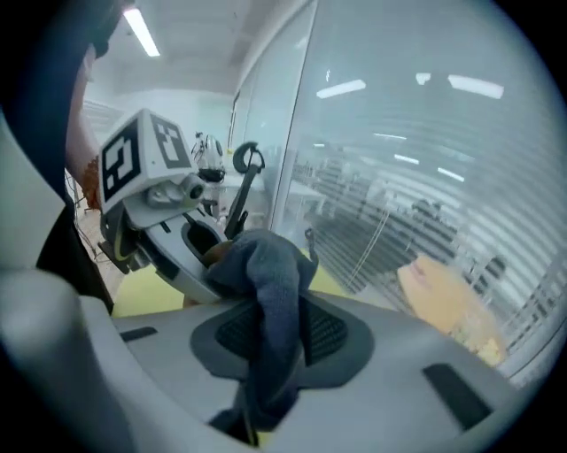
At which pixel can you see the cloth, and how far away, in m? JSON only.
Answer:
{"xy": [266, 292], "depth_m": 0.093}

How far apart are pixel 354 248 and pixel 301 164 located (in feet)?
1.429

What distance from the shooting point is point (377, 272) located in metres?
0.313

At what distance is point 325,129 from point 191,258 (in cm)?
56.5

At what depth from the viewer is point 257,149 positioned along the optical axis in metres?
0.690

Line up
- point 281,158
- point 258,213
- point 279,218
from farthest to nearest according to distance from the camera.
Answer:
point 258,213 → point 279,218 → point 281,158

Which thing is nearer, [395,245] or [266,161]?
[395,245]

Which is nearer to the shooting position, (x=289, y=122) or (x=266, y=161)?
(x=289, y=122)

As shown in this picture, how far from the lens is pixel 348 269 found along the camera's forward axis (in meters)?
0.398

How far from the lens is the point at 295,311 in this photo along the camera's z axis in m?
0.090

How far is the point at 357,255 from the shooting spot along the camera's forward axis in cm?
37.3

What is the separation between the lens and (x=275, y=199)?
2.464 feet

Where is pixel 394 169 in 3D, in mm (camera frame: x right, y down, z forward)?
(273, -136, 260)

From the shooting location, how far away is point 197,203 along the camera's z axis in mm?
138

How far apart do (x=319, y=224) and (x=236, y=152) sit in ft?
1.767

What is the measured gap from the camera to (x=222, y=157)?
1441 mm

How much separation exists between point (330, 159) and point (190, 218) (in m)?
0.467

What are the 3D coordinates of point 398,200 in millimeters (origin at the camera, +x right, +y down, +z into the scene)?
(279, -59, 265)
